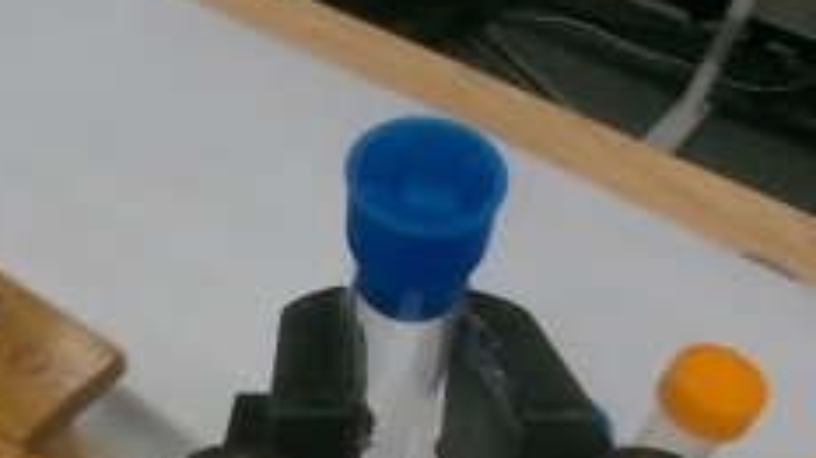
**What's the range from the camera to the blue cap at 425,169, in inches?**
around 2.9 in

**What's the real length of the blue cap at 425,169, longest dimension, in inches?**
around 0.8 in

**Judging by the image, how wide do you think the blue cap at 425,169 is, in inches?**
around 0.5 in

